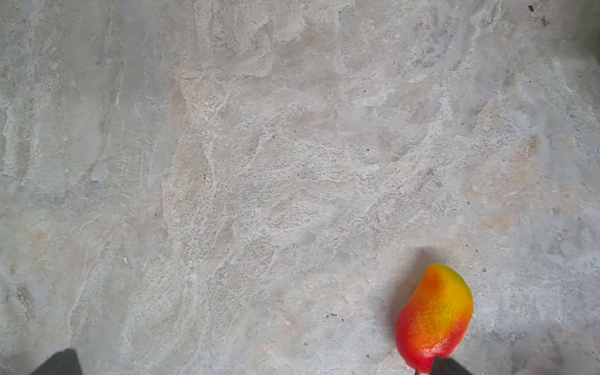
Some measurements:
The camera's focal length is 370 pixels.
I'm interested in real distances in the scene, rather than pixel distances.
**Please compute the straight-line distance between the point at (37, 39) and the point at (446, 26).**
My estimate is 0.397 metres.

**If you stretched a string from the point at (437, 166) straight to the point at (410, 144), how long would it be?**
Approximately 0.032 metres.

**Q: distance between the point at (426, 11) and the point at (448, 350)?**
I get 0.286 metres.

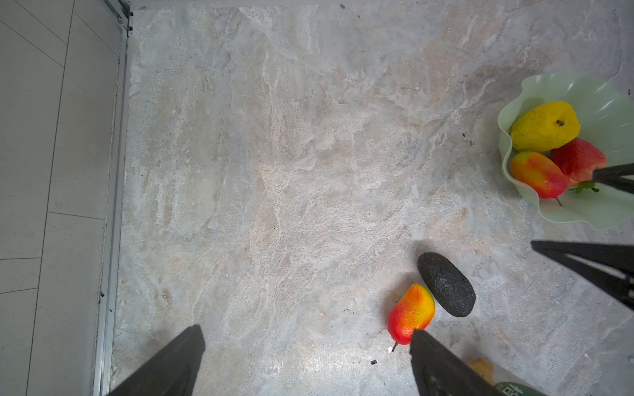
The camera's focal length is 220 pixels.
**Please compute the straight-line distance between the point at (492, 239) and the point at (266, 133).**
My estimate is 0.405 metres.

**If you stretched a string from the point at (436, 182) straight to the point at (166, 61), how long would it be?**
Approximately 0.500 metres.

**Q: distance between the point at (233, 144) and the point at (449, 101)?**
I get 0.382 metres.

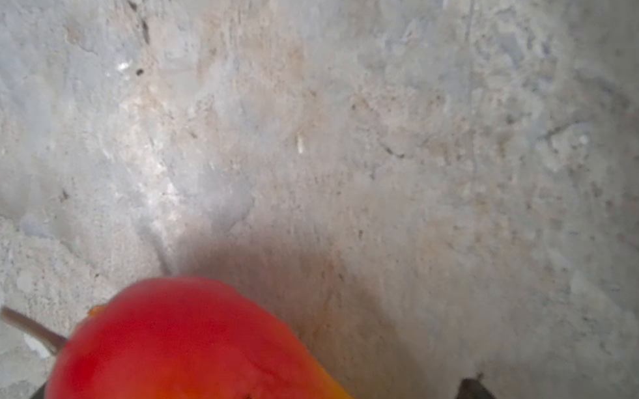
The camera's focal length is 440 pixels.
**Please compute the straight-line distance between the point at (519, 364) and the point at (245, 200).**
My estimate is 0.069 metres.

**If you stretched a string from the point at (499, 396) straight to the point at (553, 163), how long would it be?**
Approximately 0.050 metres.

**Q: distance between the point at (570, 198) and the point at (220, 29)?**
I get 0.082 metres.

